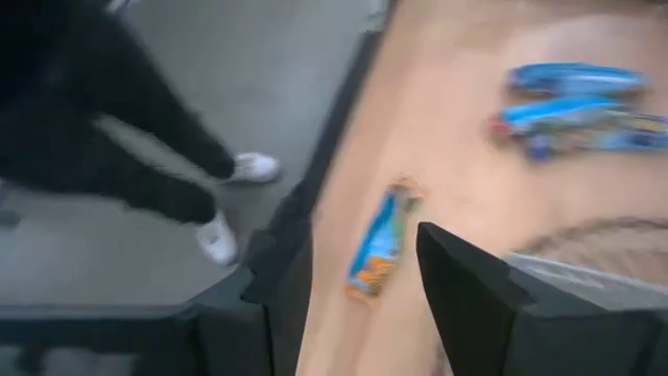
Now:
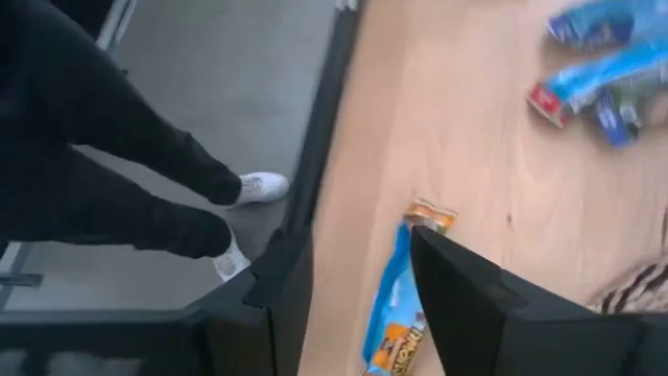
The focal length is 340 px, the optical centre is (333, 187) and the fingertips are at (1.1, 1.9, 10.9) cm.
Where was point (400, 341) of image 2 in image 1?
[378, 267]
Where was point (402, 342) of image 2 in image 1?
[380, 268]
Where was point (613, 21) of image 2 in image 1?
[553, 79]
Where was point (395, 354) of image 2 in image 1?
[374, 274]
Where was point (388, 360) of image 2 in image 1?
[369, 278]
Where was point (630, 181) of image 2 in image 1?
[545, 186]
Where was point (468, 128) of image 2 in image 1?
[445, 135]
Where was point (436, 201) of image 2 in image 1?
[417, 179]
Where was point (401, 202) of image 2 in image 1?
[391, 177]
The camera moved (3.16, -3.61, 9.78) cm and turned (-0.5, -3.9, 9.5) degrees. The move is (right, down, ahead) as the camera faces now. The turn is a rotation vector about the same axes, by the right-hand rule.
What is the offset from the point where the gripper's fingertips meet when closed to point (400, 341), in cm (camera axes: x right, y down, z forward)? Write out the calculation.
Same point in image 1: (378, 267)
Lens distortion: small
Corrected for the turn = (378, 267) rotated by (0.5, 3.9, -9.5) degrees = (414, 254)
Parallax in y = 254 - 341 = -87 px
Pixels from centre = 254 - 187 = 67 px
Depth = (focal length × move down - pixels from centre × move ahead) / parallax = (340 × (-3.61) - 67 × 9.78) / (-87) = (-1227.4 - 655.26) / (-87) = -1882.66 / (-87) = 21.6 cm
Right of the camera = (x - centre x) × depth / focal length = (400 - 333) × 21.6 / 340 = 4.3 cm
Down from the camera = (y - centre y) × depth / focal length = (341 - 187) × 21.6 / 340 = 9.8 cm
From the fingertips = (right, down, depth) - fingertips = (4.3, 9.8, 21.6) - (1.1, 1.9, 10.9) = (3.2, 7.9, 10.7) cm
Between the fingers? no
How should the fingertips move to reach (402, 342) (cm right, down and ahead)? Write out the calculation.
Same point in image 1: (380, 268)
Lens distortion: small
Corrected for the turn = (380, 268) rotated by (0.5, 3.9, -9.5) degrees = (416, 255)
Parallax in y = 255 - 342 = -87 px
Pixels from centre = 255 - 187 = 68 px
Depth = (focal length × move down - pixels from centre × move ahead) / parallax = (340 × (-3.61) - 68 × 9.78) / (-87) = (-1227.4 - 665.04) / (-87) = -1892.44 / (-87) = 21.8 cm
Right of the camera = (x - centre x) × depth / focal length = (402 - 333) × 21.8 / 340 = 4.4 cm
Down from the camera = (y - centre y) × depth / focal length = (342 - 187) × 21.8 / 340 = 9.9 cm
From the fingertips = (right, down, depth) - fingertips = (4.4, 9.9, 21.8) - (1.1, 1.9, 10.9) = (3.3, 8.0, 10.9) cm
Between the fingers? no
